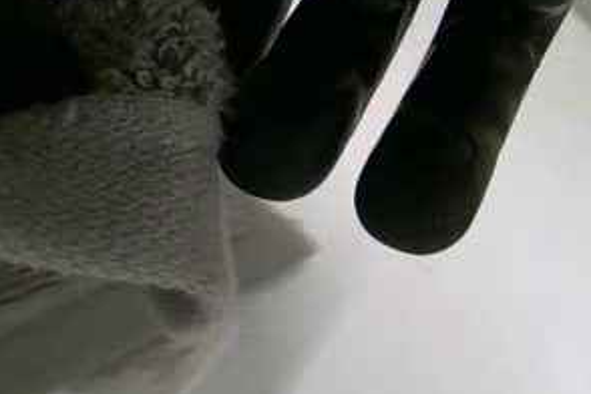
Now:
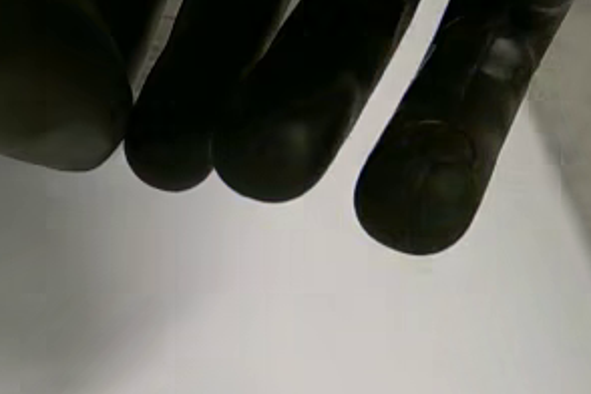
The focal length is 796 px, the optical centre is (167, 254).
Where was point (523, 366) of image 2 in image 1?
[544, 171]
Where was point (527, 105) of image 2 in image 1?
out of view
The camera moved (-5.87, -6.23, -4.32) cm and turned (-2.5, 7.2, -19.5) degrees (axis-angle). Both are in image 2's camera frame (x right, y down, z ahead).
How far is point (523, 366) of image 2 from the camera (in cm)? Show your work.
Match in image 1: (544, 171)
Lens distortion: small
Without the rotation = (544, 171) rotated by (2.5, -7.2, 19.5) degrees = (441, 250)
Shift in y = 250 − 366 = -116 px
Pixels from centre = 250 − 254 = -4 px
Depth = (focal length × move down − pixels from centre × move ahead) / shift = (796 × (-6.23) − (-4) × (-4.32)) / (-116) = (-4959.08 − 17.28) / (-116) = -4976.36 / (-116) = 42.9 cm
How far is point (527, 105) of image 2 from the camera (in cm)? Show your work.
Match in image 1: out of view, so can't triangulate
Estimated depth ≈ 62.7 cm
